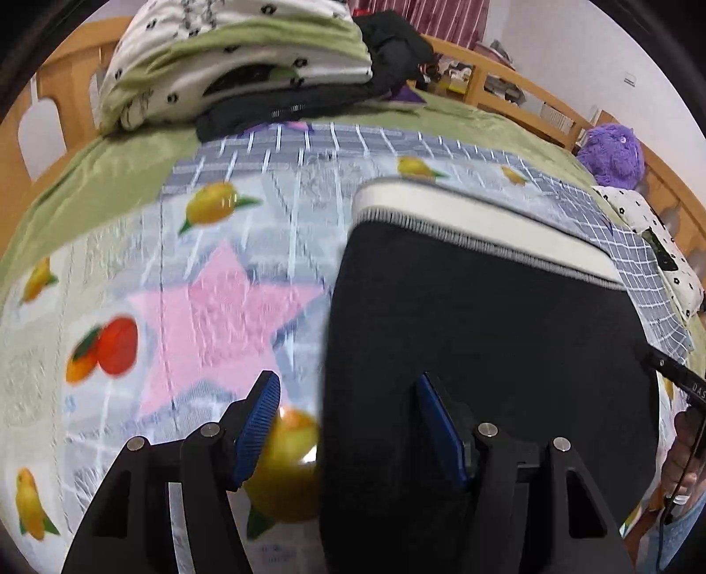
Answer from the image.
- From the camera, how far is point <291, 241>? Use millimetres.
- 215 mm
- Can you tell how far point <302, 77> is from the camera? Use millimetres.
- 355 mm
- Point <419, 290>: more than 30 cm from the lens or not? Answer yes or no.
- no
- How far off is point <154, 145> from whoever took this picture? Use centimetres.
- 32.5 cm
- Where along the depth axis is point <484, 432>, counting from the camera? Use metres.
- 0.068 m
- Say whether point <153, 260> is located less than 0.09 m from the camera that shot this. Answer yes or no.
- no
